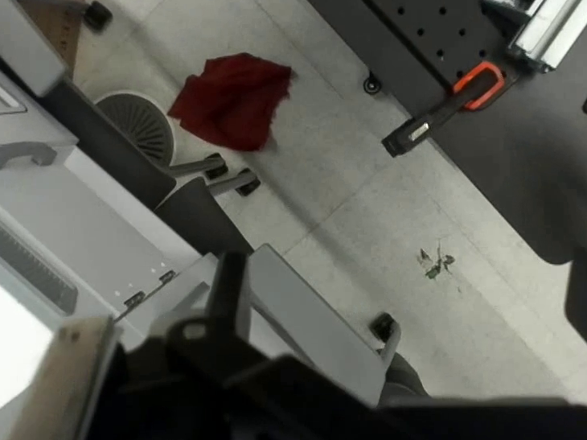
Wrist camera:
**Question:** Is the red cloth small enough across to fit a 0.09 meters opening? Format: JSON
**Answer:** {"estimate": false}

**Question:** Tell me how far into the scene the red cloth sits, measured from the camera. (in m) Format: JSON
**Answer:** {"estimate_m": 1.32}

